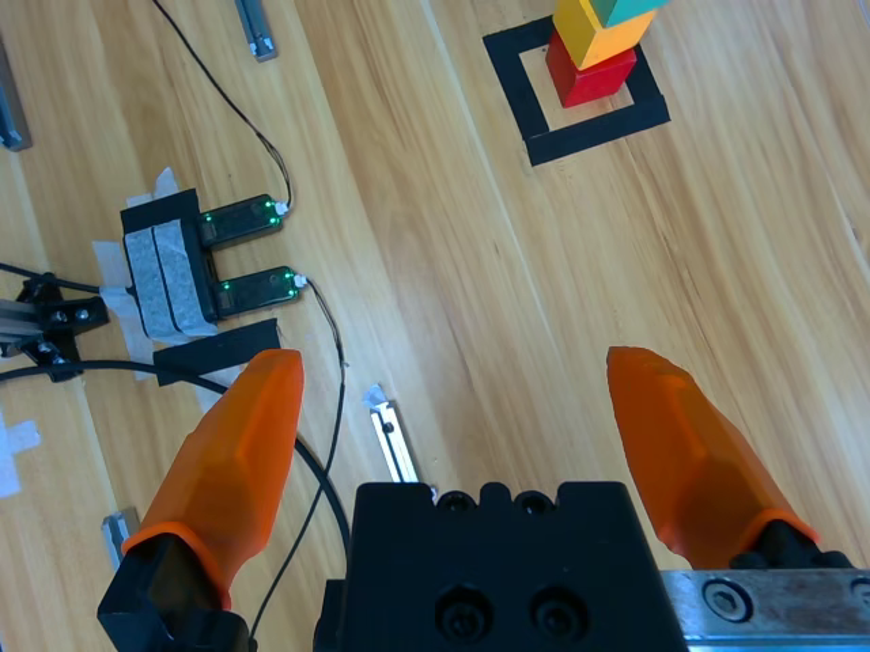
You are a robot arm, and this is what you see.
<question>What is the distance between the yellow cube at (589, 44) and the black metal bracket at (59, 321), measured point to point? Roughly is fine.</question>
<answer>38 centimeters</answer>
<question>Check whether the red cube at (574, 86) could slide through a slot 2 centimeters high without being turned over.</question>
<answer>no</answer>
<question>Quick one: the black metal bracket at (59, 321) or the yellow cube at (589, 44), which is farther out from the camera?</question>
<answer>the black metal bracket</answer>
